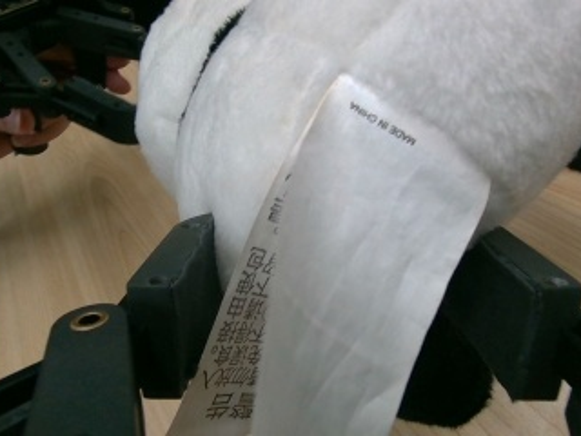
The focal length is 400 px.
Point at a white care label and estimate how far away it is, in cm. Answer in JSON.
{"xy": [349, 258], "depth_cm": 6.9}
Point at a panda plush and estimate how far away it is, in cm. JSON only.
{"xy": [547, 82], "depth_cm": 7.9}
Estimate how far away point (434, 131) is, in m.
0.069
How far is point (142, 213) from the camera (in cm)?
30.9
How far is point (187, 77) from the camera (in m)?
0.121
